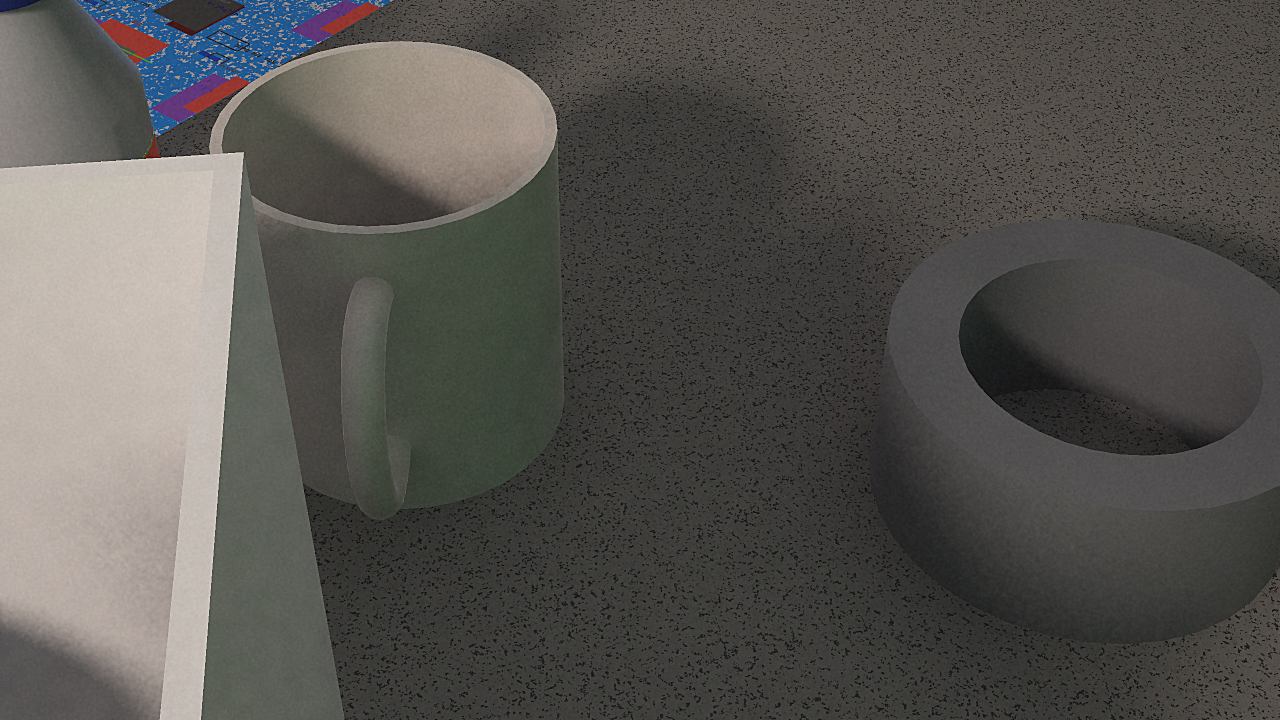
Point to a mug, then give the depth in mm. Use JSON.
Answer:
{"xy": [408, 279], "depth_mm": 389}

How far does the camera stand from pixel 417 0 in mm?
645

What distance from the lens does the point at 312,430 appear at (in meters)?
0.428

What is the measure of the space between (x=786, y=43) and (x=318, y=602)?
36.4 centimetres

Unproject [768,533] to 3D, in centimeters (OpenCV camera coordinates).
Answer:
(3.4, 4.6, 43.5)

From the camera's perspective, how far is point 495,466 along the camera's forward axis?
0.442m

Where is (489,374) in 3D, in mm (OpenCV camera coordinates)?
(-38, 4, 420)

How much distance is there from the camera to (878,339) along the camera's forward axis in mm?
494

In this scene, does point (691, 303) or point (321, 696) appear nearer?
point (321, 696)

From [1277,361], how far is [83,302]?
0.959ft

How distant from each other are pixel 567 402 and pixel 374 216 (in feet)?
0.256

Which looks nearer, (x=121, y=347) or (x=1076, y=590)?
(x=121, y=347)

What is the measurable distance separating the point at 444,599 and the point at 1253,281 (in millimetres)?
231

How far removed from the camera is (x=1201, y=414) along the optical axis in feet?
1.482

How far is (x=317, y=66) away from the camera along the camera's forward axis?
0.437 m

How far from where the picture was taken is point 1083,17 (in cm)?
64.1

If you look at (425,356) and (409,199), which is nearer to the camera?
(425,356)

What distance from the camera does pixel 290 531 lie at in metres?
0.284
